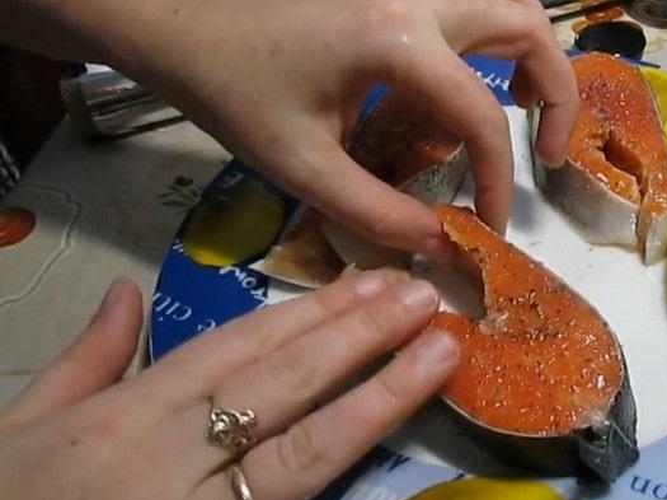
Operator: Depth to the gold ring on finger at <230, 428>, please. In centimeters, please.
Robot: 53.3 cm
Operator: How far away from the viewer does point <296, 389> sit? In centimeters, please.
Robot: 54.5 cm
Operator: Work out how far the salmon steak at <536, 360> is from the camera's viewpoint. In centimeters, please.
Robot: 60.6 cm
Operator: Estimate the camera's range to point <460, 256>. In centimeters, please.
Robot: 64.0 cm
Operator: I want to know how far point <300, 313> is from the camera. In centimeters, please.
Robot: 57.1 cm
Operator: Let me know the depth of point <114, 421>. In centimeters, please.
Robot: 52.8 cm
